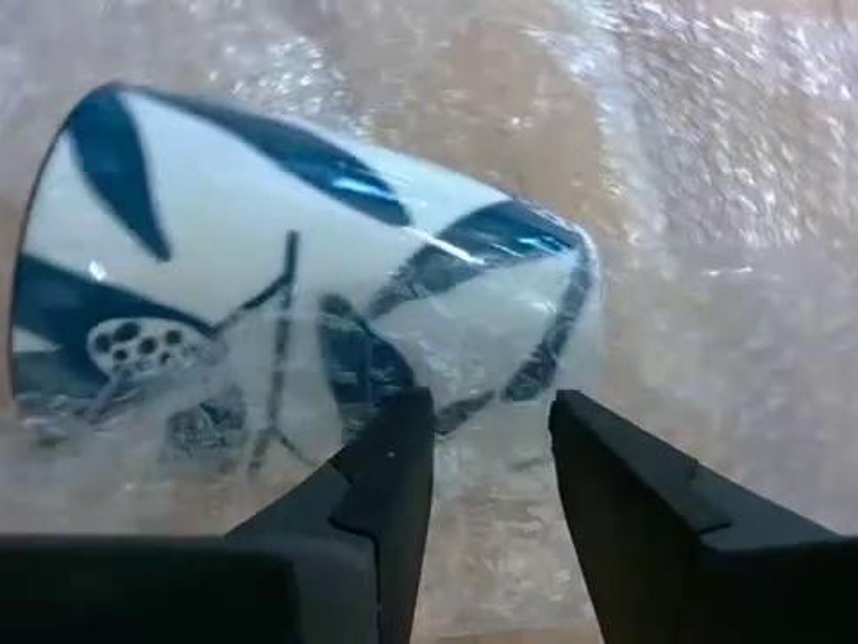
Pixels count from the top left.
| the bubble wrap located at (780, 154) up/down from approach axis (gripper frame) | Up 1.6 in. |
| left or right from the fingertips to the bubble wrap | Right. |
| forward distance from the fingertips along the tool axis to the bubble wrap | 4.3 in. |
